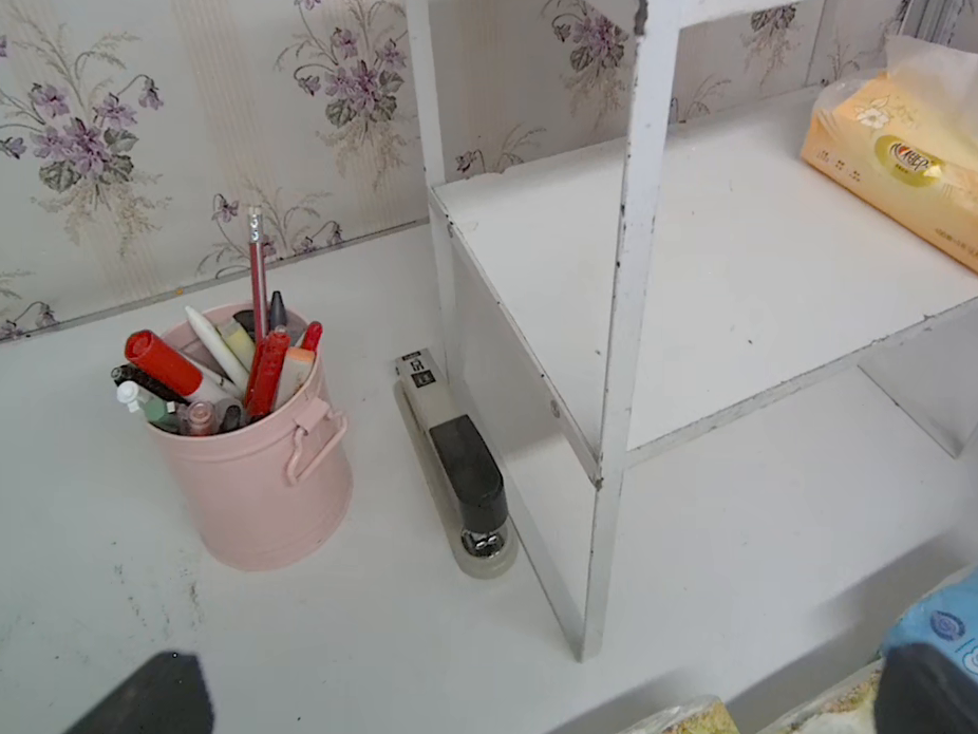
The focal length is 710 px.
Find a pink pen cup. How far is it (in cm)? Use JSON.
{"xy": [261, 482], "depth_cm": 36.9}
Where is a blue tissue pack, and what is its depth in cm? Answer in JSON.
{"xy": [965, 618], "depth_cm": 33.8}
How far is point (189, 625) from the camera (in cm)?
39.0
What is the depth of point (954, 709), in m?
0.079
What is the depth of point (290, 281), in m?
0.598
